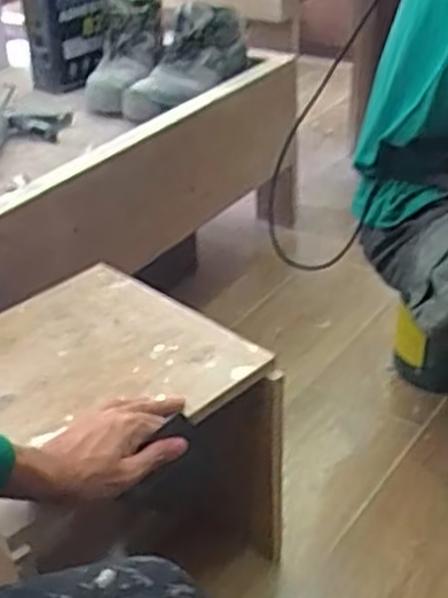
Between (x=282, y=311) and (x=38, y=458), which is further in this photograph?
(x=282, y=311)

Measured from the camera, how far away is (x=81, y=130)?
1.40 metres

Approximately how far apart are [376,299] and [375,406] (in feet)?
0.90

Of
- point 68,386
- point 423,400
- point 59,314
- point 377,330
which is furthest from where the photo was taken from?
point 377,330

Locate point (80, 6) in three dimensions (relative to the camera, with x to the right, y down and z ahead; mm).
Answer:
(-270, -546, 1538)

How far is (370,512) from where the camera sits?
1091 mm

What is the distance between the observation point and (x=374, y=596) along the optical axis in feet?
3.23

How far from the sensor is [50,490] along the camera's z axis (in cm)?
65.7

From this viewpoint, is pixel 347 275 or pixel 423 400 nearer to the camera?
pixel 423 400

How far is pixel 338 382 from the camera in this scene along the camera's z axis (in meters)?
1.37

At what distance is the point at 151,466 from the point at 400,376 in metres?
0.74

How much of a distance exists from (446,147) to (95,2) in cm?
78.9

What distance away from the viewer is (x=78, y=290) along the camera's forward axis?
1006mm

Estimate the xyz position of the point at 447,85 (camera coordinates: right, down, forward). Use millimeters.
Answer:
(266, -253, 997)

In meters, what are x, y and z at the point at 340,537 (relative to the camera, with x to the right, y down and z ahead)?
(0.156, 0.318, 1.053)

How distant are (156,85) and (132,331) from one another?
2.045ft

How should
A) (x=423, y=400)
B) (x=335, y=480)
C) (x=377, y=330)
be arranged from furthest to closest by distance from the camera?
(x=377, y=330)
(x=423, y=400)
(x=335, y=480)

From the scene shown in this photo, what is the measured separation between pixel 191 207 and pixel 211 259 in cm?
34.2

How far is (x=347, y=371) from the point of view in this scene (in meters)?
1.38

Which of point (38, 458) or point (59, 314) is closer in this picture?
point (38, 458)

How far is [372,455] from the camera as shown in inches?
44.92

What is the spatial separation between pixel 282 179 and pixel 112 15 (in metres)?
0.48

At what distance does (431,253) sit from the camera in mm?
995
